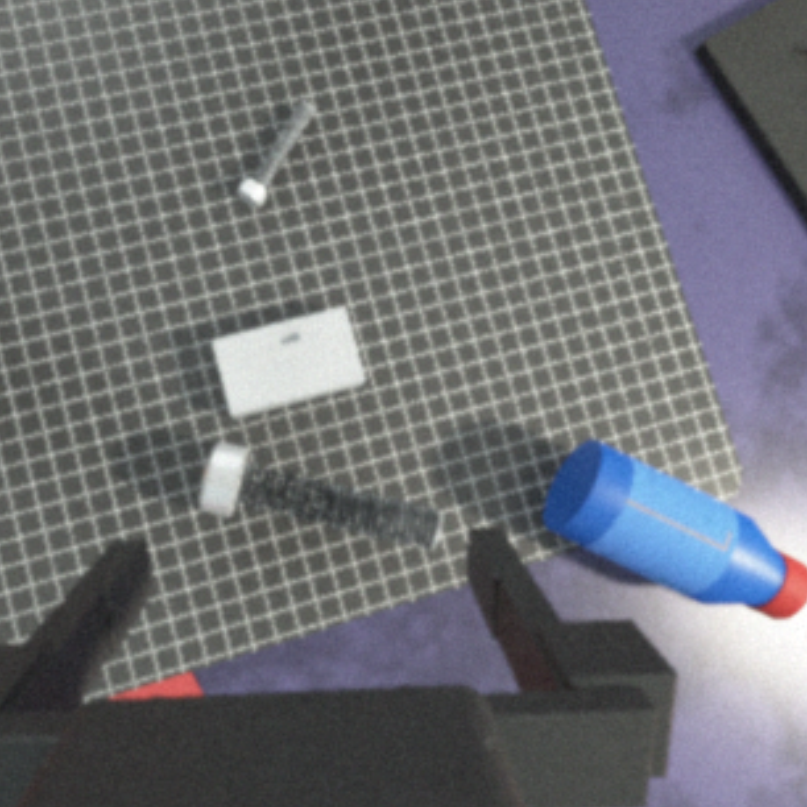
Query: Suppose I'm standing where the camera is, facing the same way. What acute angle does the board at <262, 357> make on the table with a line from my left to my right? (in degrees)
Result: Approximately 16°.
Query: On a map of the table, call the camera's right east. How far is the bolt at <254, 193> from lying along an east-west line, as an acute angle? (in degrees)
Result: Approximately 61°.
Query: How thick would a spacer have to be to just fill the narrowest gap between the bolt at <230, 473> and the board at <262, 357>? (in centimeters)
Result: Approximately 1.3 cm.
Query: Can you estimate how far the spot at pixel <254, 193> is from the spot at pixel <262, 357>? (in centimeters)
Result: Approximately 7.9 cm.
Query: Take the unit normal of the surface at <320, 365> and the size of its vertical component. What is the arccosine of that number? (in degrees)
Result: Approximately 0°.
